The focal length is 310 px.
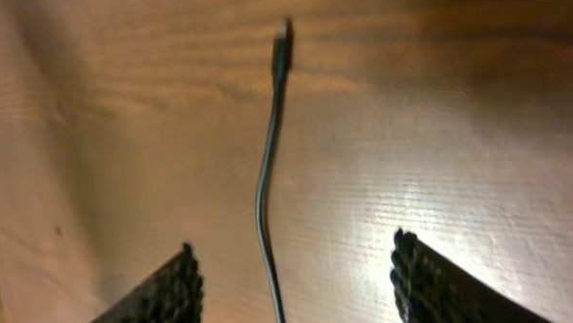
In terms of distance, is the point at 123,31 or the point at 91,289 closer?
the point at 123,31

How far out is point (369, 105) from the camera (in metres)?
0.162

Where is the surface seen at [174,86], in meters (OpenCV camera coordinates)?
(-0.086, -0.058, 0.240)

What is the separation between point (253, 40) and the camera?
0.629 feet

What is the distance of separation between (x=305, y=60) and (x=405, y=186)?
0.088 meters

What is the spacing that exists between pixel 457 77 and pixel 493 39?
0.064ft

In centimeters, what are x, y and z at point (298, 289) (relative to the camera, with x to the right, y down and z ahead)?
(0.8, 8.7, 21.5)

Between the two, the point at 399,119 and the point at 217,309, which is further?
the point at 217,309

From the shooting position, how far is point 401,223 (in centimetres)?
16.6

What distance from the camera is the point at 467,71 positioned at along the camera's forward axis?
0.444ft

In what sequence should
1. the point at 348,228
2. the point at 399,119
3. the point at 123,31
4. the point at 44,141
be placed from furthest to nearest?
the point at 44,141
the point at 123,31
the point at 348,228
the point at 399,119

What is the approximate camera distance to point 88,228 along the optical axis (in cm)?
37.8

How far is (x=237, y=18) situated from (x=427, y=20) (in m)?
0.113

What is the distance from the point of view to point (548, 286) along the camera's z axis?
136 mm

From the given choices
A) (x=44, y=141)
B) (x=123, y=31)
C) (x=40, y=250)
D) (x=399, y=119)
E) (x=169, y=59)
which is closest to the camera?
(x=399, y=119)

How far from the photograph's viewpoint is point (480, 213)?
145 millimetres

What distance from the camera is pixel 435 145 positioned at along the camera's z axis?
149mm

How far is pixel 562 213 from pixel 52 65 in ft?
1.481

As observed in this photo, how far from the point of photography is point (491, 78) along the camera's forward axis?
13.1 cm

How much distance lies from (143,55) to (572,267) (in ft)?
0.973

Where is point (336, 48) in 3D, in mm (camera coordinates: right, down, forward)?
(27, -60, 164)

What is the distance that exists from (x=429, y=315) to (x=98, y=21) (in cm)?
33.4

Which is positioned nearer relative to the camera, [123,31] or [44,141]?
[123,31]
